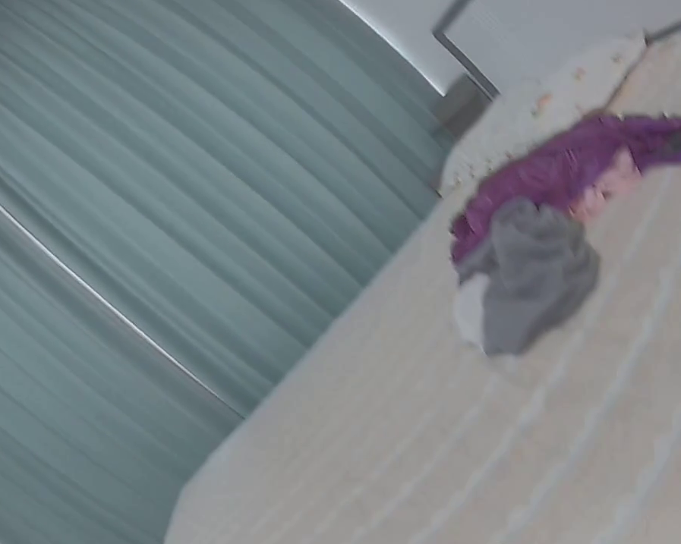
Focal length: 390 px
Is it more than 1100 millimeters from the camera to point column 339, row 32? Yes
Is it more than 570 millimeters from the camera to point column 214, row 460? Yes
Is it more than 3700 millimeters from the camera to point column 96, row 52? No
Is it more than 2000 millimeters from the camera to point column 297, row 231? No
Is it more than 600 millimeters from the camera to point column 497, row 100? Yes
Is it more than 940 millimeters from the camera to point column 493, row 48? Yes
